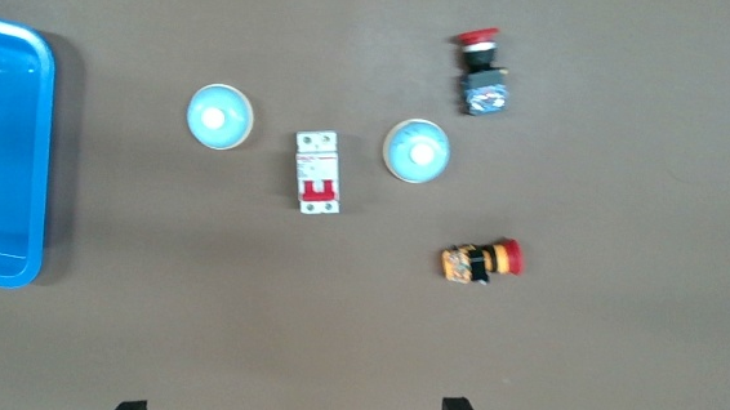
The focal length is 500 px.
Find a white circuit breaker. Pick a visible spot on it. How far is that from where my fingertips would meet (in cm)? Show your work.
Where the fingertips would meet: at (295, 408), depth ≈ 16.4 cm
White circuit breaker: at (317, 159), depth ≈ 45.2 cm
Forward = object depth - fingertip depth = 45.2 - 16.4 = 28.8 cm
Right of the fingertips ≈ 0.2 cm
Down from the fingertips ≈ -12.0 cm
Total distance = √(forward² + right² + down²) = √(28.8² + 0.2² + (-12.0)²) = 31.2 cm
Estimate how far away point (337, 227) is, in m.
0.53
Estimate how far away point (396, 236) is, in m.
0.54
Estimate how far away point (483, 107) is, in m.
0.48
